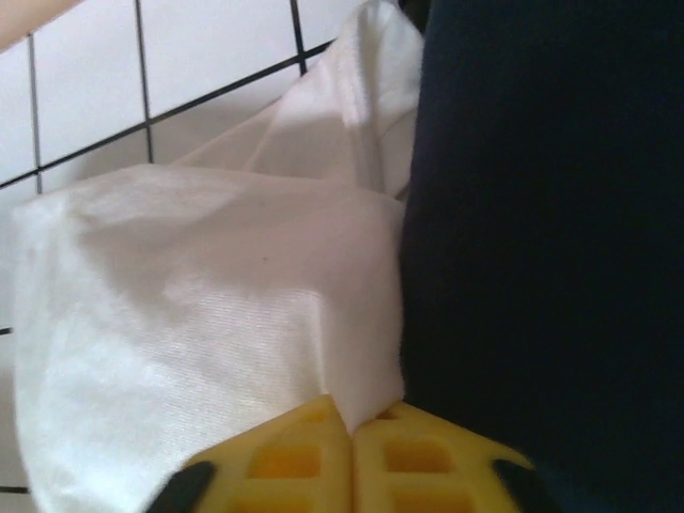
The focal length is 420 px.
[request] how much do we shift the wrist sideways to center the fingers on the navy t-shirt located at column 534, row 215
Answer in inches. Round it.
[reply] I'd say 2 in to the right.
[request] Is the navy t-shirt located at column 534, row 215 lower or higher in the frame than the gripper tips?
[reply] The navy t-shirt located at column 534, row 215 is higher in the frame.
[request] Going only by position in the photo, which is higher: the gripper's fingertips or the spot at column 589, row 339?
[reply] In the photo, the spot at column 589, row 339 appears higher than the gripper's fingertips.
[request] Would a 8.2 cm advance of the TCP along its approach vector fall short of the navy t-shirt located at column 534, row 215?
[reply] No.
